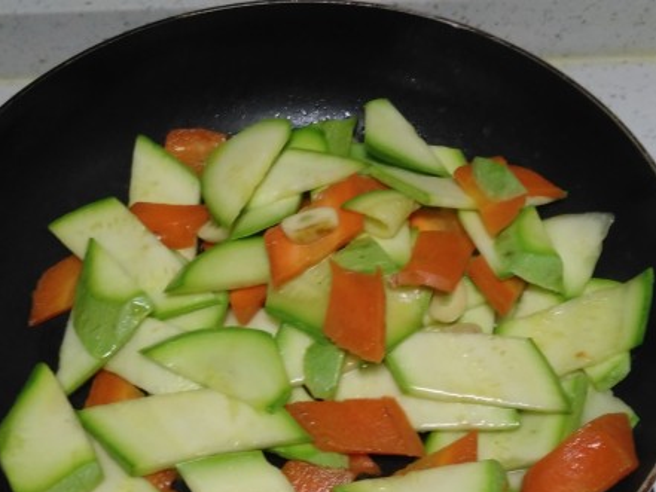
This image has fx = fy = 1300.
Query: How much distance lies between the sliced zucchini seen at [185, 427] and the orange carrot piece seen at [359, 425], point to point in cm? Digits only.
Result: 6.0
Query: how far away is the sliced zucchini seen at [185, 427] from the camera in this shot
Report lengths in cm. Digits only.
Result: 44.6
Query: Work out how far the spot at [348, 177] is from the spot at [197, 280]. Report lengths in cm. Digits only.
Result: 7.3
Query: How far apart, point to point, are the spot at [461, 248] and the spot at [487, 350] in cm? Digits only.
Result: 4.6
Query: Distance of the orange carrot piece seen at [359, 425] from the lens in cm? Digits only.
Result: 45.0
